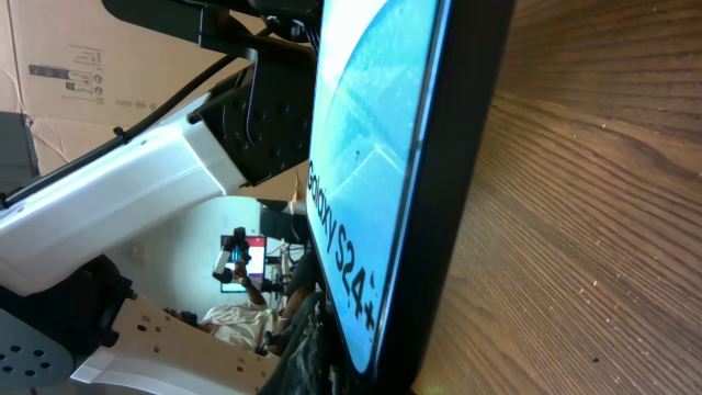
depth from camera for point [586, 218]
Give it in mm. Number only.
205
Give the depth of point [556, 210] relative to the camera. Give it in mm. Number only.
227
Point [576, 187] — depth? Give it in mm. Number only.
213
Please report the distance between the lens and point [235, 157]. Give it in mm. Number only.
222
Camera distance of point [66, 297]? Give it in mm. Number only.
274
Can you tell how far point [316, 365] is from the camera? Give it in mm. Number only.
62
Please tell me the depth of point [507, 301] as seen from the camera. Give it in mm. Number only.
268
